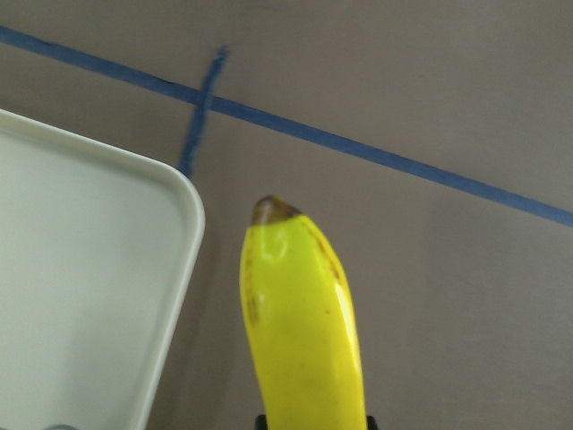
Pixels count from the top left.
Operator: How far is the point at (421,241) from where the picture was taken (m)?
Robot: Approx. 0.274 m.
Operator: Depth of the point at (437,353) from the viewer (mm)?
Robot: Approx. 266 mm.
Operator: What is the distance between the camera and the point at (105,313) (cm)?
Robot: Approx. 23.9 cm.
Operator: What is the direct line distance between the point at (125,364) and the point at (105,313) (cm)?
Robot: Approx. 3.1 cm.
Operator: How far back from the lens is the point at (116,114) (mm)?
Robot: Approx. 257 mm.
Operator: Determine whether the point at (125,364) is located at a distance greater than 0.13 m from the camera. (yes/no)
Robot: Yes.
